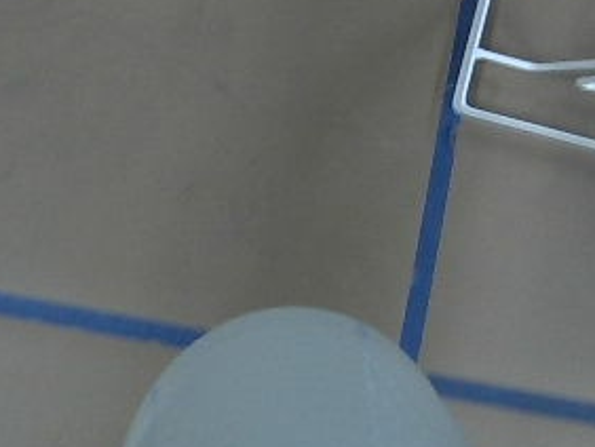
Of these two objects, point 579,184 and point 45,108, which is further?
point 579,184

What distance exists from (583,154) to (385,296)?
114 mm

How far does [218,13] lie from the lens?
44.4cm

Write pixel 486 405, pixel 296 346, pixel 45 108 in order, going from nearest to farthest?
pixel 296 346 < pixel 45 108 < pixel 486 405

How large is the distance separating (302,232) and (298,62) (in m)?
0.079

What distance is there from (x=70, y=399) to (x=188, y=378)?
0.911 feet

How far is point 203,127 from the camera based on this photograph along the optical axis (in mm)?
445

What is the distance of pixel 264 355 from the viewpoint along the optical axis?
0.585 feet

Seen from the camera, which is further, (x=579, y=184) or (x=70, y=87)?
(x=579, y=184)

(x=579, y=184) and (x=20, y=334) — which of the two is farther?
(x=579, y=184)

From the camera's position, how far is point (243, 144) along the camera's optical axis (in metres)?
0.447

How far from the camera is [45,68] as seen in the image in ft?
1.427

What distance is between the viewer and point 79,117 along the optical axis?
1.435 ft

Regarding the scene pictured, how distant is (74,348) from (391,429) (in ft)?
1.020

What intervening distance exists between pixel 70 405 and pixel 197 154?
12.7cm

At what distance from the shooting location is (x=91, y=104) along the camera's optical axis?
438 millimetres

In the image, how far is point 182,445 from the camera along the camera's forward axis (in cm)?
15.7

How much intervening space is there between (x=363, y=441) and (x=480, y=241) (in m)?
0.325

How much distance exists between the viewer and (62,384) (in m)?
0.440

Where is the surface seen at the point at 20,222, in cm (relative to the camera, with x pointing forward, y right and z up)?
(43.6, -12.5, 0.0)

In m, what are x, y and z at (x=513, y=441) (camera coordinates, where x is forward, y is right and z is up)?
(0.467, 0.099, -0.100)

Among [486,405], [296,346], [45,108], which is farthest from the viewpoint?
[486,405]

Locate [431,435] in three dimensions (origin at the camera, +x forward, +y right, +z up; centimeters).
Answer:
(15.8, 2.1, -3.3)
